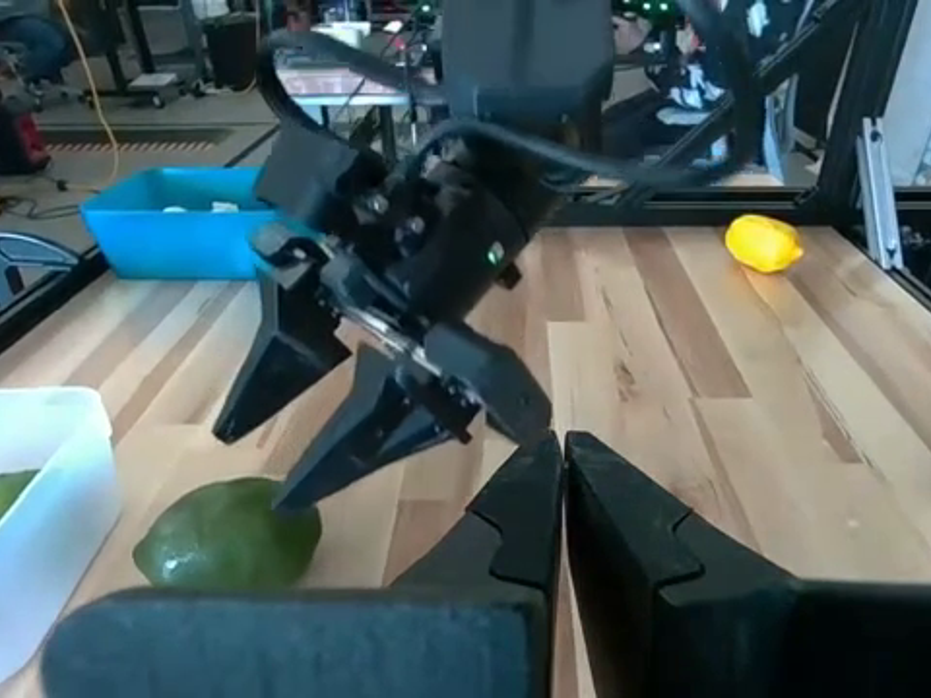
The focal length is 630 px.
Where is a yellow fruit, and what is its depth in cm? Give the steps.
Position in the image: (765, 245)
Endpoints: (727, 232), (799, 255)
Size in pixels = sqrt((799 - 727)^2 + (255 - 232)^2) = 76 px
True size ≈ 6.5 cm
Distance from the camera = focal length * true size / size in pixels = 630 * 6.5 / 76 = 53.9 cm
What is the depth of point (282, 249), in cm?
28.9
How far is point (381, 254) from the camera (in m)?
0.226
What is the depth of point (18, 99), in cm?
341.8
